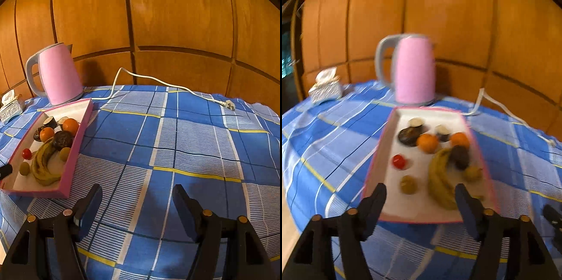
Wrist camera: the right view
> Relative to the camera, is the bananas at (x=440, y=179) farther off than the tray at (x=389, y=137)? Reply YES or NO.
NO
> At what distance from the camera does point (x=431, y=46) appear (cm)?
Approximately 34.9 cm
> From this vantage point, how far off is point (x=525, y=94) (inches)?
Approximately 16.2 in
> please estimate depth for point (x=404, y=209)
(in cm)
Approximately 17.2 cm
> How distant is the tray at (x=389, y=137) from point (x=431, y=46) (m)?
Approximately 0.321 m
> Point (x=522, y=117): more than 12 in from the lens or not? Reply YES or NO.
YES
